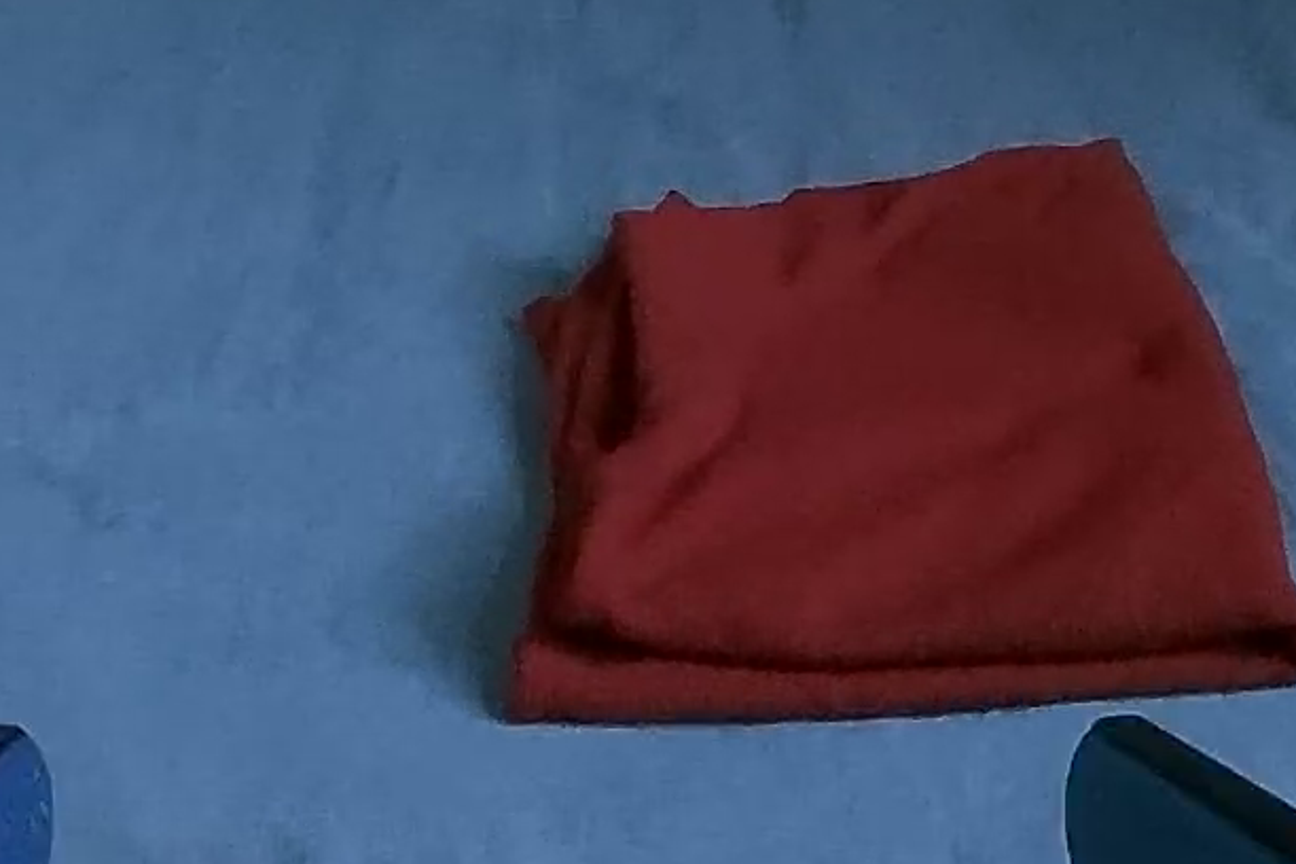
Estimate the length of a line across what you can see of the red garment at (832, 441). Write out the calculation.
True size: about 21.8 cm
Edges: (552, 463), (1245, 411)
Apparent size = sqrt((1245 - 552)^2 + (463 - 411)^2) = 695 px
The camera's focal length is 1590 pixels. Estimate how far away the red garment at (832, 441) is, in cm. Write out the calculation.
Depth = focal length * true size / apparent size = 1590 * 21.8 / 695 = 49.9 cm
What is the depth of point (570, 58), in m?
0.752
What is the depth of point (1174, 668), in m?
0.390
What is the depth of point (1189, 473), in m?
0.447
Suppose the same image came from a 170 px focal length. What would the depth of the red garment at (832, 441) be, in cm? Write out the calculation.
Depth = focal length * true size / apparent size = 170 * 21.8 / 695 = 5.3 cm
